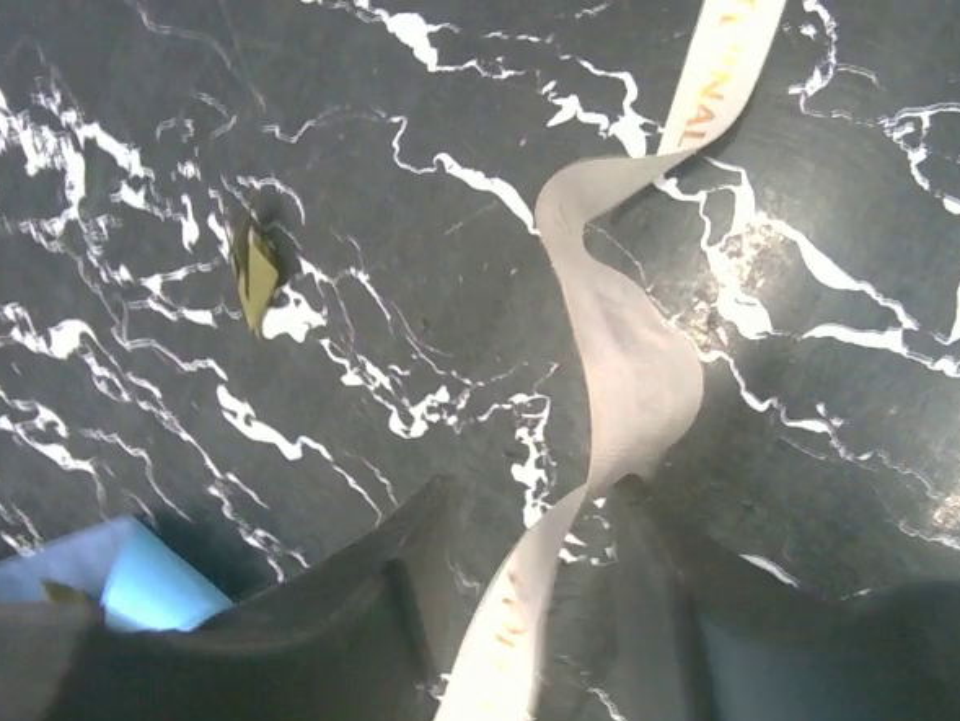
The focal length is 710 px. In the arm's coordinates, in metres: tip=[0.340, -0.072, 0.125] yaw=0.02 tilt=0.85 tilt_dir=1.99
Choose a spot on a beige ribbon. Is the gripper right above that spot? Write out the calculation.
Beige ribbon: at (639, 359)
Where the gripper would land: (643, 417)
Offset right in the image ~ 0.003 m
Offset up in the image ~ 0.021 m
Image right, in the arm's axes = (cos(yaw), sin(yaw)) = (cos(0.02), sin(0.02)) = (1.000, 0.020)
Image up, in the arm's axes = (-sin(yaw), cos(yaw)) = (-0.020, 1.000)
Move = offset right * image right + offset up * image up = 0.003 * (1.000, 0.020) + 0.021 * (-0.020, 1.000) = (0.003, 0.021) m
Goal = tip + move = (0.340, -0.072) + (0.003, 0.021) = (0.343, -0.051) m
Length of the move = sqrt(0.003**2 + 0.021**2) = 0.021 m
Lined up (within 0.02 m)? 0.021 >= 0.02, so no
